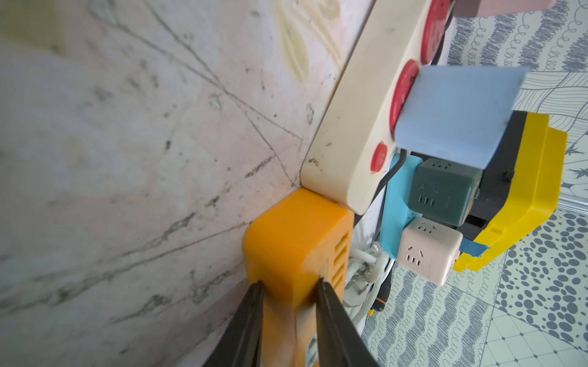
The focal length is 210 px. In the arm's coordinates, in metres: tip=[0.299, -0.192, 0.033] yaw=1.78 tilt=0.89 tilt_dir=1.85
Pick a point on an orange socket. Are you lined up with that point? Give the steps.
Orange socket: at (295, 235)
Going straight down, the gripper lands at: (290, 294)
Offset right in the picture ~ 0.003 m
Offset up in the picture ~ 0.030 m
Picture right, in the arm's axes = (cos(yaw), sin(yaw)) = (cos(1.78), sin(1.78)) = (-0.208, 0.978)
Picture up, in the arm's axes = (-sin(yaw), cos(yaw)) = (-0.978, -0.208)
Move = offset right * picture right + offset up * picture up = 0.003 * (-0.208, 0.978) + 0.030 * (-0.978, -0.208) = (-0.030, -0.003) m
New position = tip + move = (0.299, -0.192) + (-0.030, -0.003) = (0.269, -0.195) m
Length of the move = sqrt((-0.030)**2 + (-0.003)**2) = 0.030 m
Lined up (within 0.02 m)? 0.030 >= 0.02, so no
